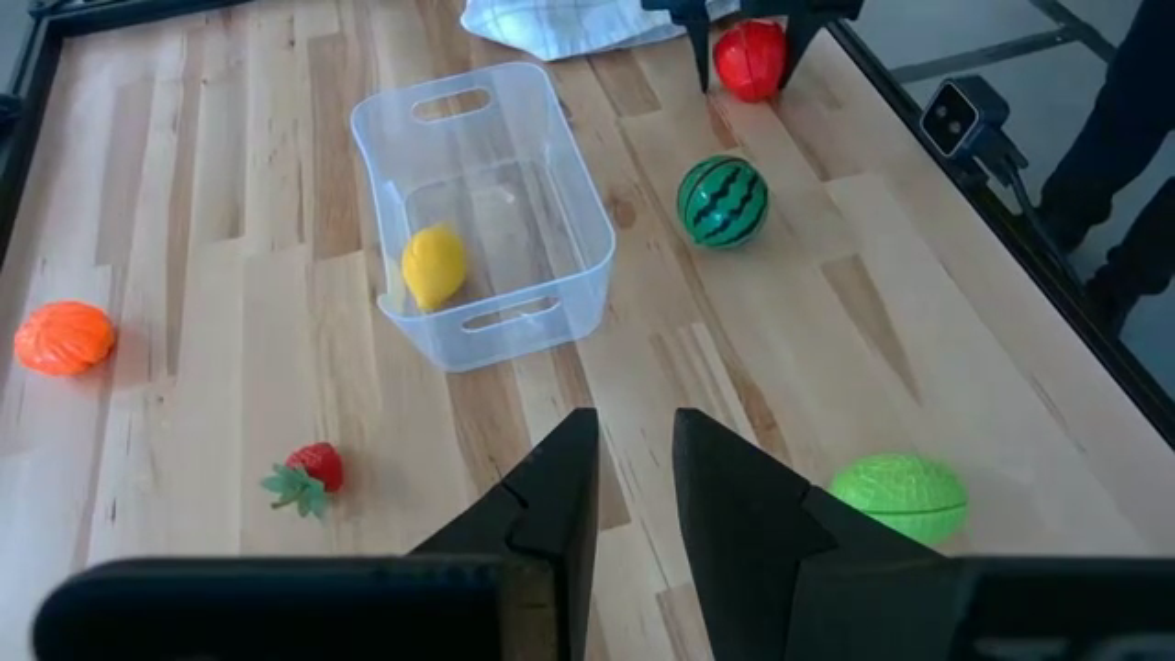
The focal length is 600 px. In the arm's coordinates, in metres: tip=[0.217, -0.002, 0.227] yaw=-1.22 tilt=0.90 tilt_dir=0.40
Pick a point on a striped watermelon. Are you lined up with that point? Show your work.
Striped watermelon: pixel (724, 190)
Going straight down, the gripper lands at: (640, 612)
Gap right in the picture ≈ 0.064 m
Gap up in the picture ≈ 0.249 m
Picture right, in the arm's axes = (cos(yaw), sin(yaw)) = (cos(-1.22), sin(-1.22)) = (0.344, -0.939)
Picture up, in the arm's axes = (-sin(yaw), cos(yaw)) = (0.939, 0.344)
Move = gap right · picture right + gap up · picture up = 0.064 · (0.344, -0.939) + 0.249 · (0.939, 0.344) = (0.256, 0.026) m
New position = tip + move = (0.217, -0.002) + (0.256, 0.026) = (0.473, 0.024) m
Distance to move = √(0.256² + 0.026²) = 0.257 m
Lined up (within 0.02 m)? 0.257 ≥ 0.02, so no
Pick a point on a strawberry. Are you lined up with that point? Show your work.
Strawberry: pixel (307, 478)
Going straight down, the gripper lands at: (640, 612)
Gap right in the picture ≈ -0.184 m
Gap up in the picture ≈ 0.064 m
Picture right, in the arm's axes = (cos(yaw), sin(yaw)) = (cos(-1.22), sin(-1.22)) = (0.344, -0.939)
Picture up, in the arm's axes = (-sin(yaw), cos(yaw)) = (0.939, 0.344)
Move = gap right · picture right + gap up · picture up = -0.184 · (0.344, -0.939) + 0.064 · (0.939, 0.344) = (-0.003, 0.195) m
New position = tip + move = (0.217, -0.002) + (-0.003, 0.195) = (0.214, 0.193) m
Distance to move = √((-0.003)² + 0.195²) = 0.195 m
Lined up (within 0.02 m)? 0.195 ≥ 0.02, so no
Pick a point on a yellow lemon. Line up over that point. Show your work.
Yellow lemon: pixel (430, 265)
Going straight down, the gripper lands at: (640, 612)
Gap right in the picture ≈ -0.132 m
Gap up in the picture ≈ 0.205 m
Picture right, in the arm's axes = (cos(yaw), sin(yaw)) = (cos(-1.22), sin(-1.22)) = (0.344, -0.939)
Picture up, in the arm's axes = (-sin(yaw), cos(yaw)) = (0.939, 0.344)
Move = gap right · picture right + gap up · picture up = -0.132 · (0.344, -0.939) + 0.205 · (0.939, 0.344) = (0.147, 0.194) m
New position = tip + move = (0.217, -0.002) + (0.147, 0.194) = (0.364, 0.192) m
Distance to move = √(0.147² + 0.194²) = 0.243 m
Lined up to begin with (within 0.02 m)? 0.243 ≥ 0.02, so no
